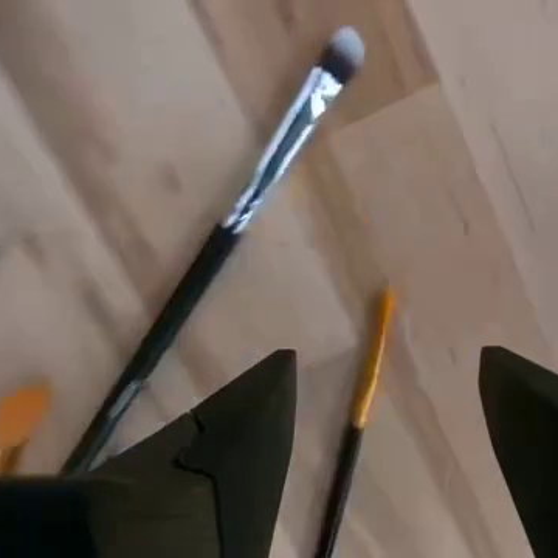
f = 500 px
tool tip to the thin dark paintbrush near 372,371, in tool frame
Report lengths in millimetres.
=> 5 millimetres to the left, 13 millimetres down, 19 millimetres forward
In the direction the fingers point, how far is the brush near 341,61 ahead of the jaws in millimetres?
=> 28 millimetres
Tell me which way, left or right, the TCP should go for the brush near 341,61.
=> left
